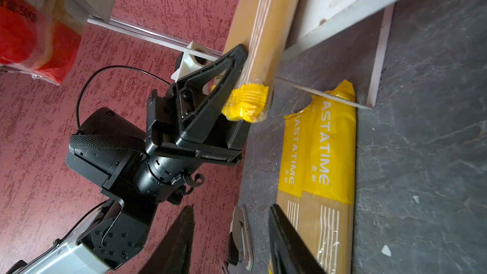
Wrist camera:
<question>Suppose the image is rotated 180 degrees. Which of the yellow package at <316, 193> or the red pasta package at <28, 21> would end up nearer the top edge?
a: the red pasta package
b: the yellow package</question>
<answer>b: the yellow package</answer>
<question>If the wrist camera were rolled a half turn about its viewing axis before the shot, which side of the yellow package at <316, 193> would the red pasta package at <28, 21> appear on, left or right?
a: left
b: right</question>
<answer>b: right</answer>
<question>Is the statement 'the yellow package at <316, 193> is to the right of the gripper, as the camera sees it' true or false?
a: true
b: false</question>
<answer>a: true</answer>
